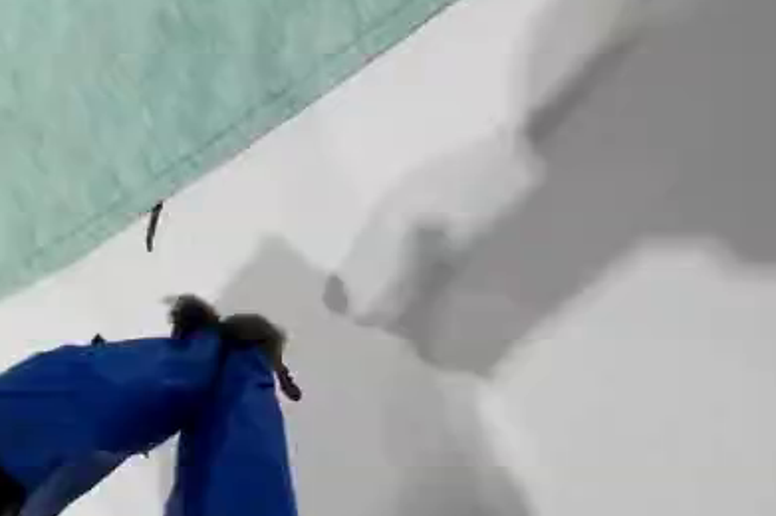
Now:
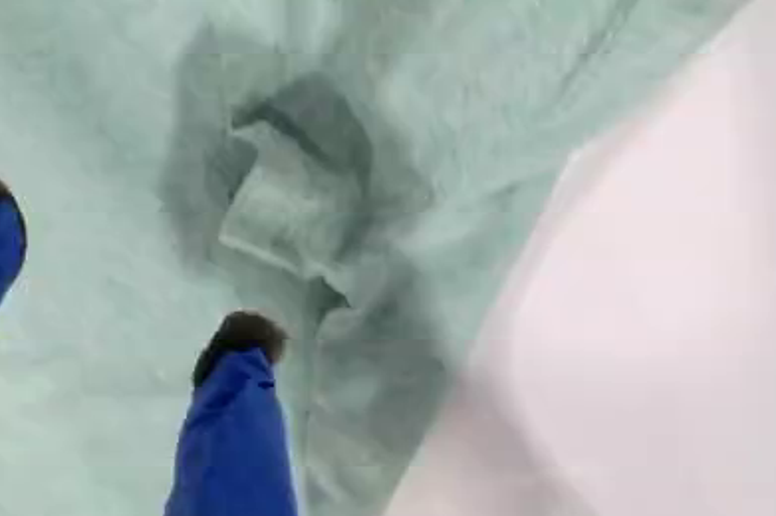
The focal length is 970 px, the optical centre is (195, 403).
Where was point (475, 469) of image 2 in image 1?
[591, 75]
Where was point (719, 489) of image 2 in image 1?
out of view
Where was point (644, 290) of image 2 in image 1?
out of view
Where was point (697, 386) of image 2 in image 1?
out of view
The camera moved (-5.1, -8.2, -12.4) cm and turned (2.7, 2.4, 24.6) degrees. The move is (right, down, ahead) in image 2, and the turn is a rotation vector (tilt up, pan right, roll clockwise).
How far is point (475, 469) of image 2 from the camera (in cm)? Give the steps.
Same point in image 1: (591, 75)
Lens distortion: small
Without the rotation = (591, 75) rotated by (-2.7, -2.4, -24.6) degrees = (382, 6)
Parallax in y = 6 - 469 = -463 px
Pixels from centre = 6 - 403 = -397 px
Depth = (focal length · move down - pixels from centre · move ahead) / parallax = (970 · (-8.2) - (-397) · (-12.4)) / (-463) = (-7954 - 4922.8) / (-463) = -12876.8 / (-463) = 27.8 cm
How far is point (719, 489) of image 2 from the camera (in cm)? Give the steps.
Same point in image 1: out of view, so can't triangulate
Estimated depth ≈ 25.5 cm
